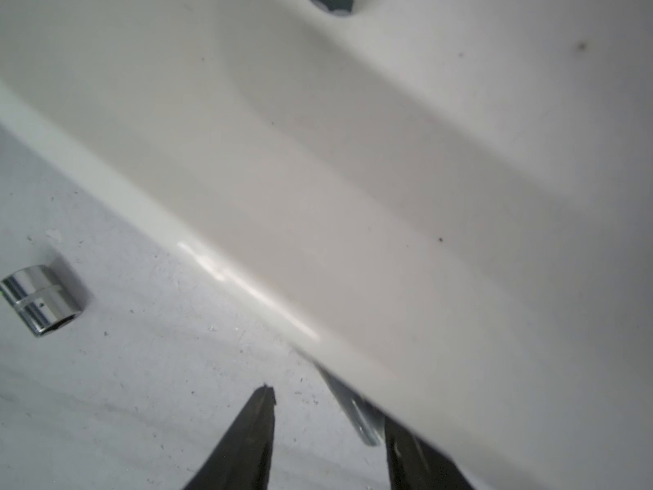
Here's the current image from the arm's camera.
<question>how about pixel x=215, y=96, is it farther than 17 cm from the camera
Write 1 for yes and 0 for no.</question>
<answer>0</answer>
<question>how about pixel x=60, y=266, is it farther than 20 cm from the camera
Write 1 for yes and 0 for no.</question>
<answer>0</answer>
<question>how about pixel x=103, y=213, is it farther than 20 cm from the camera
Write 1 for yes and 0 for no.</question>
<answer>0</answer>
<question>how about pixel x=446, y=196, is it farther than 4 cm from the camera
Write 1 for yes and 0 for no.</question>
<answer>1</answer>
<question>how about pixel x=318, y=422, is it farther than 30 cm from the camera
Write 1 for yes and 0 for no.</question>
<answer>0</answer>
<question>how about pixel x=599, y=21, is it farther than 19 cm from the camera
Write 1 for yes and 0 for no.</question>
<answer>0</answer>
